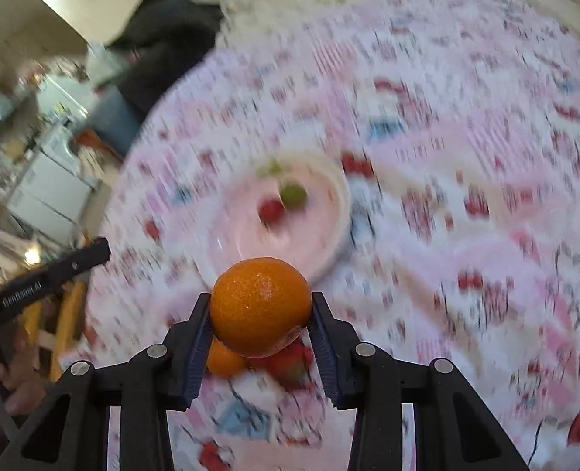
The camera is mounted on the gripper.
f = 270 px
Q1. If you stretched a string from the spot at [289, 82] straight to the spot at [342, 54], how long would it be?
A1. Going straight from the spot at [289, 82] to the spot at [342, 54] covers 4.7 inches.

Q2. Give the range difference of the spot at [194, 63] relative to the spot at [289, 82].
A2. The depth offset of the spot at [194, 63] relative to the spot at [289, 82] is 18.3 inches.

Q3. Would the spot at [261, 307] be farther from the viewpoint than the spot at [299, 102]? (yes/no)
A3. no

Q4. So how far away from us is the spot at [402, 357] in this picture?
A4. The distance from the camera to the spot at [402, 357] is 7.3 inches.

